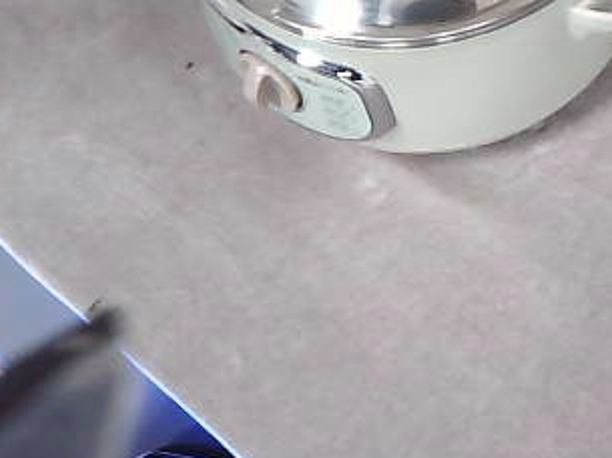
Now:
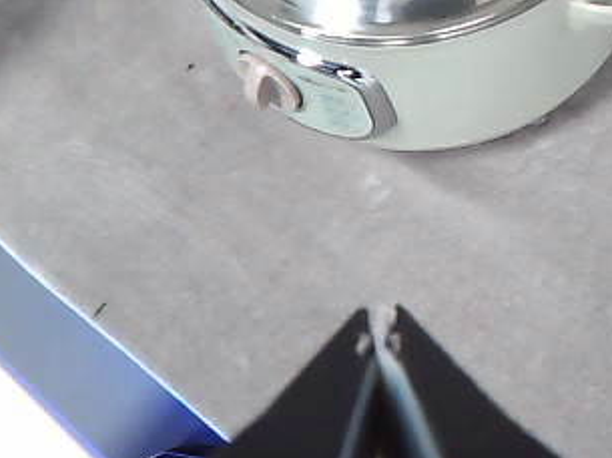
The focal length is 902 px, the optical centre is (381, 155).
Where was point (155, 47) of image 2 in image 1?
[155, 45]
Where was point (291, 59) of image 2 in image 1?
[292, 59]
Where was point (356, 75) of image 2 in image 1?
[355, 76]
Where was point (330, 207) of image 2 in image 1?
[327, 208]
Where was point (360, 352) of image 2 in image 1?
on the gripper
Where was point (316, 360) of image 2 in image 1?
on the gripper
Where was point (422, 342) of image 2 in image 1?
on the gripper
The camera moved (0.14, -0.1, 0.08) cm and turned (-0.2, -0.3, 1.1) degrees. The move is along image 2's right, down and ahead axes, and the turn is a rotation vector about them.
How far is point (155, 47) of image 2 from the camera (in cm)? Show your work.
Match in image 1: (155, 45)
Lens distortion: small
Corrected for the turn = (155, 45) rotated by (0.2, 0.3, -1.1) degrees = (158, 46)
Shift in x = 158 - 155 = 3 px, too small to triangulate
Depth by eye ~ 58.0 cm
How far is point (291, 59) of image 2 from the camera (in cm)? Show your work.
Match in image 1: (292, 59)
Lens distortion: small
Corrected for the turn = (292, 59) rotated by (0.2, 0.3, -1.1) degrees = (295, 58)
Shift in x = 295 - 291 = 4 px, too small to triangulate
Depth by eye ~ 42.5 cm
